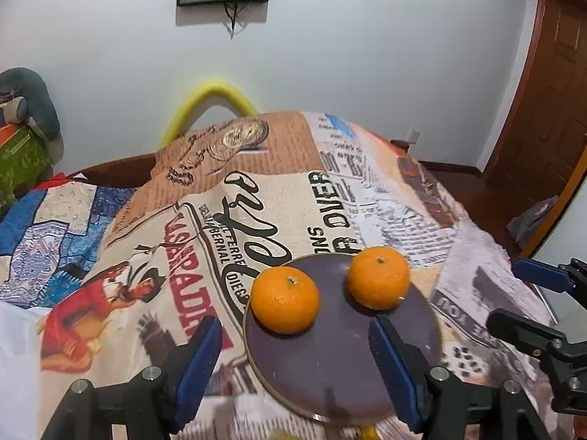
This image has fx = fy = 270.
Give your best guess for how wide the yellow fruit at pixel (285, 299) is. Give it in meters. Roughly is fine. roughly 0.06 m
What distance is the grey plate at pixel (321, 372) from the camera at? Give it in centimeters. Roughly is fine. Its depth is about 22 cm.
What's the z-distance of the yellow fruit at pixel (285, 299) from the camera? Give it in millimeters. Close to 223 mm.
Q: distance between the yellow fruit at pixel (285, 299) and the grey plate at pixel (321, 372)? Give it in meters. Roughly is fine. I'd say 0.07 m.
